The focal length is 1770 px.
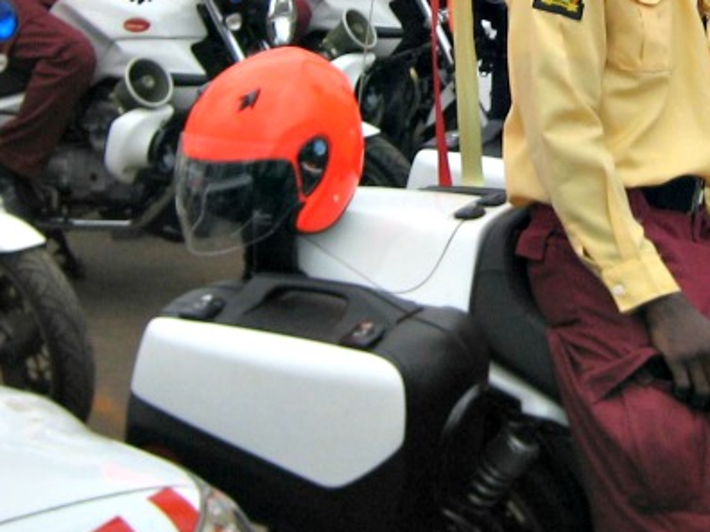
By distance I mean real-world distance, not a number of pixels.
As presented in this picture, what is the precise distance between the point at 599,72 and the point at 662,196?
323 millimetres

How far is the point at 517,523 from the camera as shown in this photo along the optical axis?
9.73 feet

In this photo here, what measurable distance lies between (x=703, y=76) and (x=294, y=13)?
123 inches

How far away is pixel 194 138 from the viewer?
3.13 m

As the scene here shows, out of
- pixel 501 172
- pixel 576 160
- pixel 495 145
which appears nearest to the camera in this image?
pixel 576 160

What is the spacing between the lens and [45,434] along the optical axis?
88.2 inches

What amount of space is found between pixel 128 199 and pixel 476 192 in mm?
2640

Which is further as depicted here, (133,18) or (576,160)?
(133,18)

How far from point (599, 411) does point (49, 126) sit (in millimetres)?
3414

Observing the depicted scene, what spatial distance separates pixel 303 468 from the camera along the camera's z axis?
9.24ft

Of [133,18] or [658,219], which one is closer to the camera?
[658,219]

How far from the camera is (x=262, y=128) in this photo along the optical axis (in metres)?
3.08

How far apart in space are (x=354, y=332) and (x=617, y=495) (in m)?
0.49

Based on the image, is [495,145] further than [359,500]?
Yes

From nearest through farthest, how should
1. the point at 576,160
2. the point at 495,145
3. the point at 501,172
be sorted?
1. the point at 576,160
2. the point at 501,172
3. the point at 495,145

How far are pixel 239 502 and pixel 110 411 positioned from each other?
6.51 ft

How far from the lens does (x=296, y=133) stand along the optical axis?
3.08 metres

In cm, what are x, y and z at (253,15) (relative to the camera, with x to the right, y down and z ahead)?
(-34, -85, 601)

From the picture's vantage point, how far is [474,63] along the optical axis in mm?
3471

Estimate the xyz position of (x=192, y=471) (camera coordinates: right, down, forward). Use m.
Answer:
(-0.26, 0.33, 2.95)

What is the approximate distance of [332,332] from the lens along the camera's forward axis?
2.85 m

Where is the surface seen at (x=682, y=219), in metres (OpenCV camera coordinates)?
(0.56, -0.08, 2.98)

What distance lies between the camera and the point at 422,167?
3775 mm
